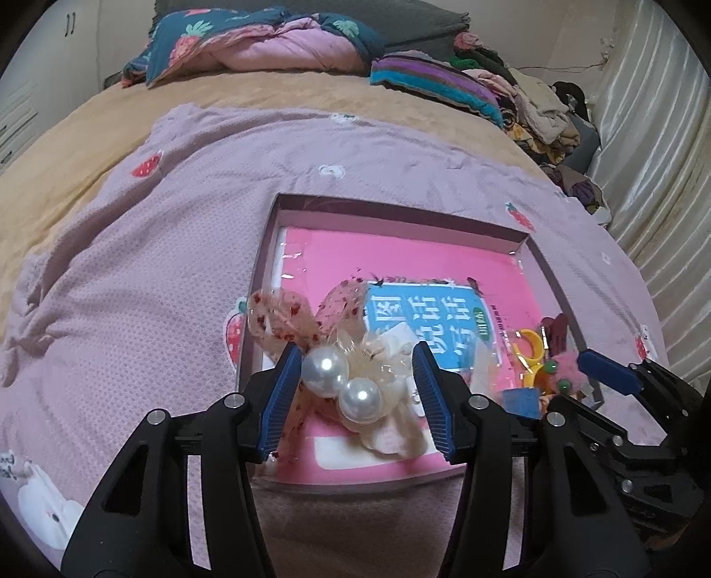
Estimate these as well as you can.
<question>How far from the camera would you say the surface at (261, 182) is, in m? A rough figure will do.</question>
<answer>0.28 metres.</answer>
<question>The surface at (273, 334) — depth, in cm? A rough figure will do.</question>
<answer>13 centimetres.</answer>
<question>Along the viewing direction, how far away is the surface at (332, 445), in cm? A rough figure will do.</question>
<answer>15 centimetres.</answer>
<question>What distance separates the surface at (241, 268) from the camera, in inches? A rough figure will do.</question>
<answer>8 inches.</answer>
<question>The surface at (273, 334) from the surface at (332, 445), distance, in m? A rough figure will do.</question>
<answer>0.08 metres.</answer>
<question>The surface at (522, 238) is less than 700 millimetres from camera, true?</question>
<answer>Yes.</answer>
